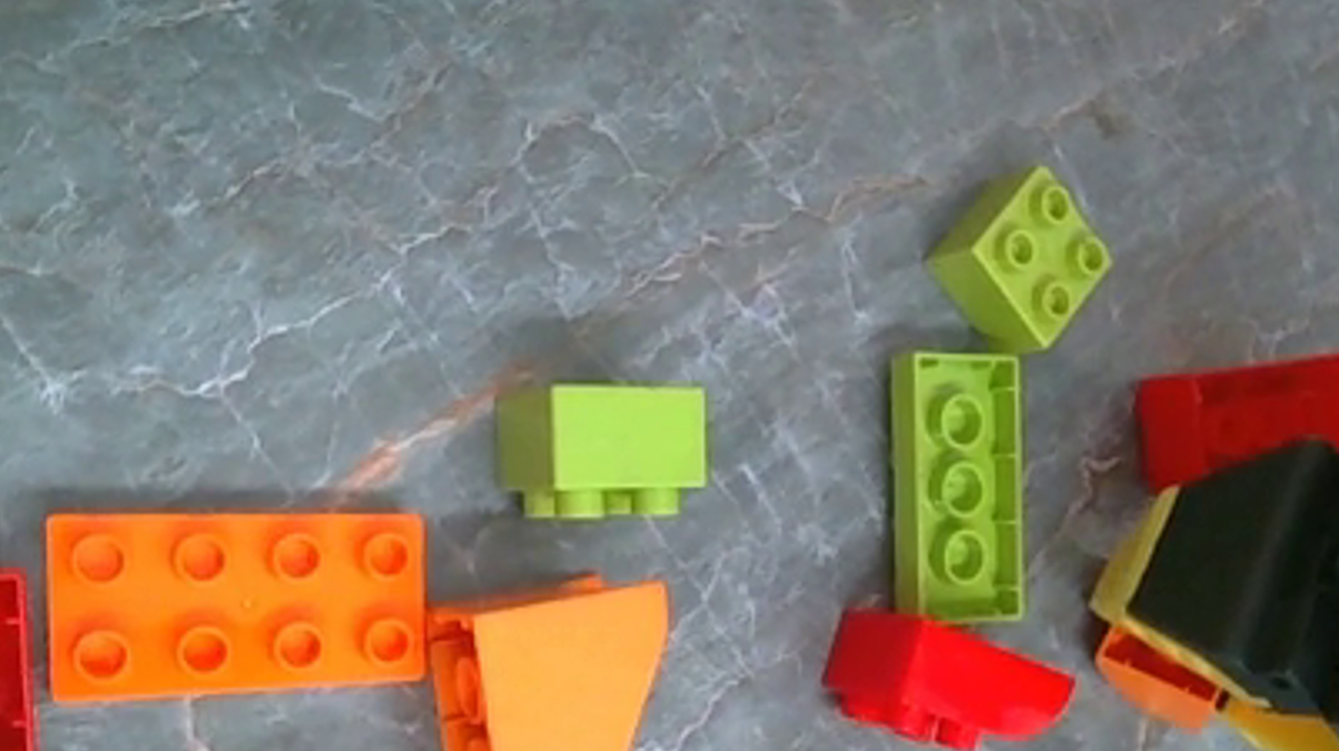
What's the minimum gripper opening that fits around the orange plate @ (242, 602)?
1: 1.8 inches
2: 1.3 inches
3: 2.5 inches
2: 1.3 inches
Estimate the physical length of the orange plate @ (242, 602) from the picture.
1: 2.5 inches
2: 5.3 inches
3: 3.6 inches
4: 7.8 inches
1: 2.5 inches
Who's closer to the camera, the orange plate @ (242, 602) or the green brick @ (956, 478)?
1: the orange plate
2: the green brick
1: the orange plate
